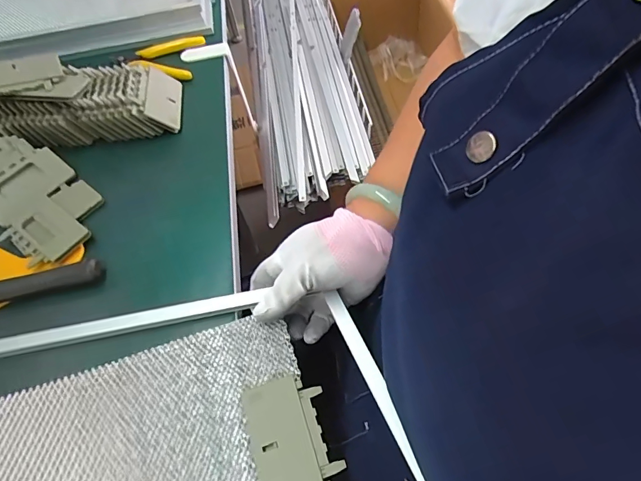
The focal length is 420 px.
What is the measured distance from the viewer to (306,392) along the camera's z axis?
0.313m

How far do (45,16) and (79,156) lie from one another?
510mm

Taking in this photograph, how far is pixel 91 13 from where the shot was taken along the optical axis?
0.786m

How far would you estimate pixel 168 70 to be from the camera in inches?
20.26

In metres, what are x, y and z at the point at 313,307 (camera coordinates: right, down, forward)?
(-0.006, 0.061, 0.384)

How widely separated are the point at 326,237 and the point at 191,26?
413mm

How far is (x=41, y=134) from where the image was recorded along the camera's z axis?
463 millimetres

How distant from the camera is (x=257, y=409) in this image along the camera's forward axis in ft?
1.000

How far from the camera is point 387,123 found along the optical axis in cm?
88.7

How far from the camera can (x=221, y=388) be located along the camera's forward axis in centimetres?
32.3

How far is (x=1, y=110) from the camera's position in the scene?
0.450 m

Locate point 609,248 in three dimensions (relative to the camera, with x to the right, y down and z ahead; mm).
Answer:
(99, 3, 142)

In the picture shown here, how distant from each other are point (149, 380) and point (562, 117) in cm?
32.2

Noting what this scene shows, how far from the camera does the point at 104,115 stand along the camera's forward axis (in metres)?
0.449

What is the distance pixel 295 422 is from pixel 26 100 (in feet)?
1.378

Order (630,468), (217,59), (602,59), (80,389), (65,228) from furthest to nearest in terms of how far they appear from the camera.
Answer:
(217,59) > (65,228) > (80,389) > (602,59) > (630,468)

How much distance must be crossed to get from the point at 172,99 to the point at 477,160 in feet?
1.317

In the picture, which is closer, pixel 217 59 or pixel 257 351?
pixel 257 351

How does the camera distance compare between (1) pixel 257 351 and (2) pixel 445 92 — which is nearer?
(2) pixel 445 92

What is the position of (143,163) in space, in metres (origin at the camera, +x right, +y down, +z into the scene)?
(-0.191, -0.083, 0.461)

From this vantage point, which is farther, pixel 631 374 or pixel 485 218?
pixel 485 218

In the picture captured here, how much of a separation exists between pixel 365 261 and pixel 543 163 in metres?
0.169

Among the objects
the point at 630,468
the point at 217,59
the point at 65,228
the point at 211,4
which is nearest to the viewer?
the point at 630,468
